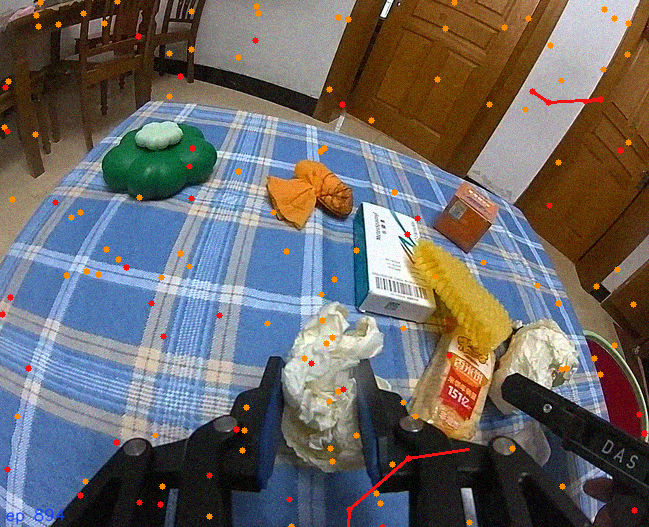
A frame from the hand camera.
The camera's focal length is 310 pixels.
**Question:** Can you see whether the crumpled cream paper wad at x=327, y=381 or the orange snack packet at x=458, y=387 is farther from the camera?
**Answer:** the orange snack packet

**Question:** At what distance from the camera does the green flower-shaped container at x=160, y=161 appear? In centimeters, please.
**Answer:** 19.2 centimetres

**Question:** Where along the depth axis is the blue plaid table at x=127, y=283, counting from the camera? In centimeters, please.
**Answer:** 15.3 centimetres

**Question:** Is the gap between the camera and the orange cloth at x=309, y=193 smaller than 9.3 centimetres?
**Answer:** nope

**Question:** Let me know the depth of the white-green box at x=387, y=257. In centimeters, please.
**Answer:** 20.1 centimetres

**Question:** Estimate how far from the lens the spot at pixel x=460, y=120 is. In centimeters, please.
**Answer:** 161.8 centimetres

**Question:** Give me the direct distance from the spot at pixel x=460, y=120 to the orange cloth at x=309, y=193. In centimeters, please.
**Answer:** 183.2 centimetres

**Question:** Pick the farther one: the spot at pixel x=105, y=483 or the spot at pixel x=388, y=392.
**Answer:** the spot at pixel x=388, y=392

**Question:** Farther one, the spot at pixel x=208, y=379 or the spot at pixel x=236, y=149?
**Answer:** the spot at pixel x=236, y=149

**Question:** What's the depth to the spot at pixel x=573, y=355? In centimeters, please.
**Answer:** 14.2 centimetres

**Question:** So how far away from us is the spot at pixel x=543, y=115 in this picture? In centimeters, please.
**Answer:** 119.6 centimetres

